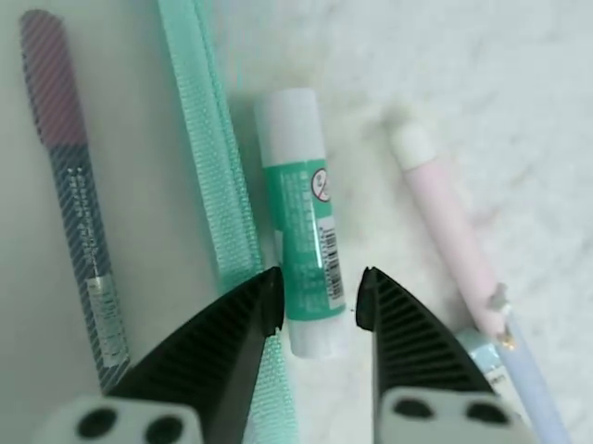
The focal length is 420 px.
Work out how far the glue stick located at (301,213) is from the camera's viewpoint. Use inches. 5.4 inches or so.
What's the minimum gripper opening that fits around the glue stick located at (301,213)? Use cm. About 2.1 centimeters.
